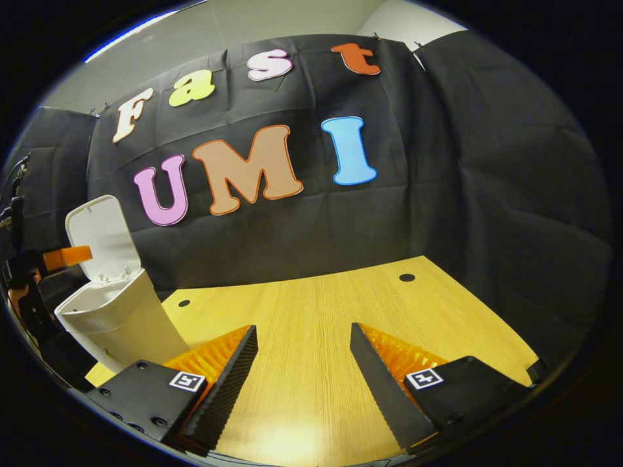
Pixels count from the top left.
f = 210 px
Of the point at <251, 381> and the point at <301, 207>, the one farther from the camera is the point at <301, 207>.
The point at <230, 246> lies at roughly 31.2 inches from the camera.
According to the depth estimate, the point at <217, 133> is 27.0 inches from the camera.
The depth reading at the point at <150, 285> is 12.4 inches.
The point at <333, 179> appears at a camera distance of 29.6 inches.
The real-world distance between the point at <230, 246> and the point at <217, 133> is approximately 20.3 inches.
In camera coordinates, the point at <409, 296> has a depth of 22.6 inches.
